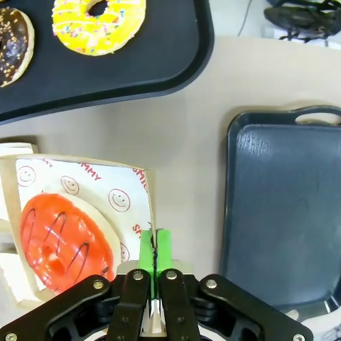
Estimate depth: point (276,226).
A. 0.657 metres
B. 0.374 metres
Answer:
B.
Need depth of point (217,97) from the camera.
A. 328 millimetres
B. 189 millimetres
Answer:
A.
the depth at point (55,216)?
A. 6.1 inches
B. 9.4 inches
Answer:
A.
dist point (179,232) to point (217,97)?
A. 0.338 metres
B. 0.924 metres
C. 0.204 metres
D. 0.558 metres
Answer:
C.
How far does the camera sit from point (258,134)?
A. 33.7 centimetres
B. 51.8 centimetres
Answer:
A.
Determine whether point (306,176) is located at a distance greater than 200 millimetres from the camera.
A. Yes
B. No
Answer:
A.
